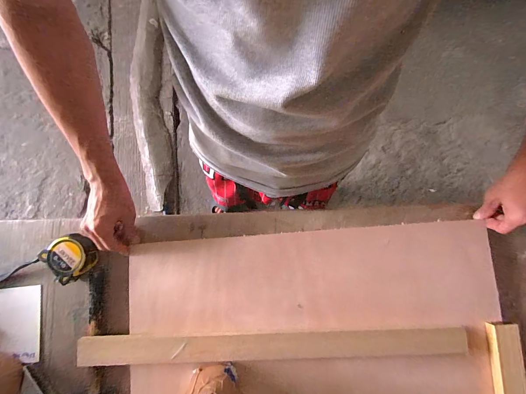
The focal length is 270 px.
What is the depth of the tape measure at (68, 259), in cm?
44.3
